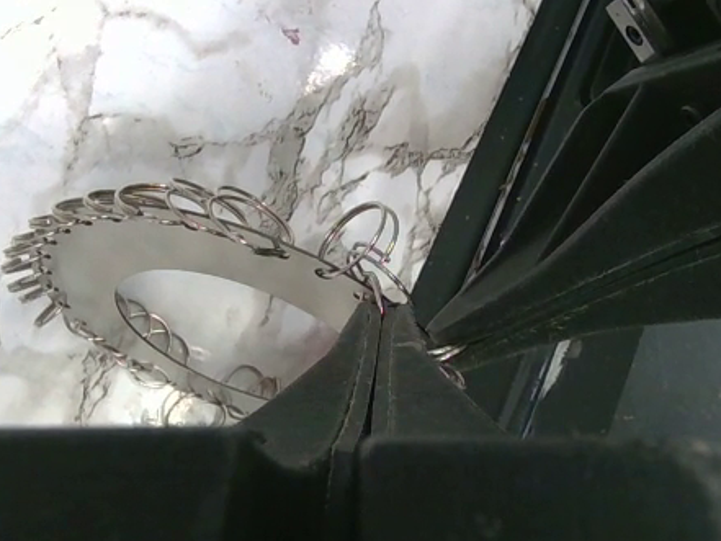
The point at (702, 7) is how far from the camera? 13.8 cm.
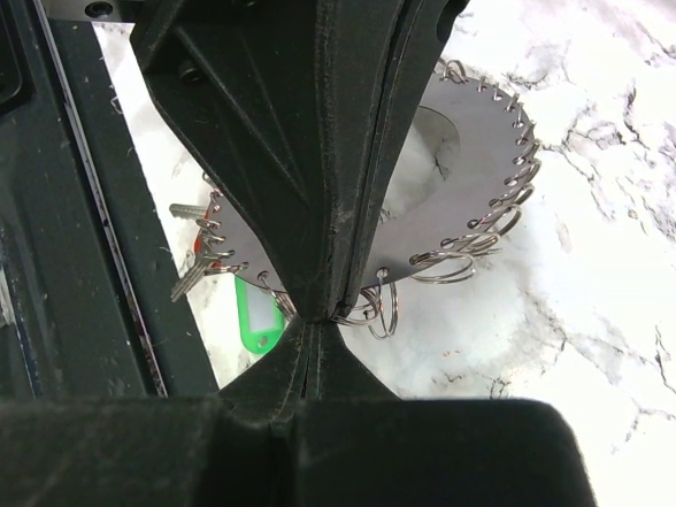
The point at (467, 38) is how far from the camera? 23.8 cm.
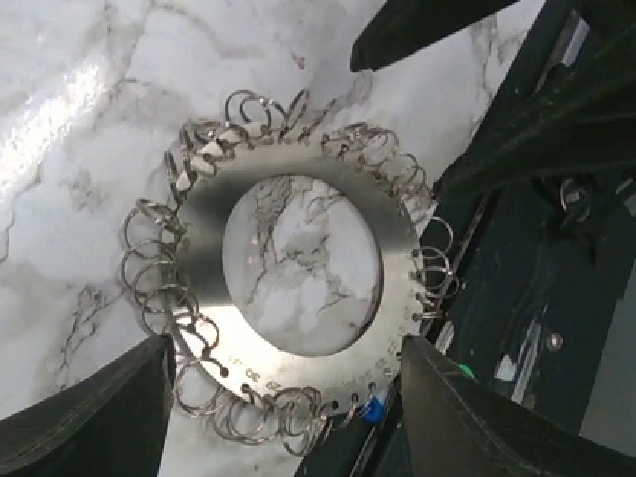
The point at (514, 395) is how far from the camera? 33.4 cm.
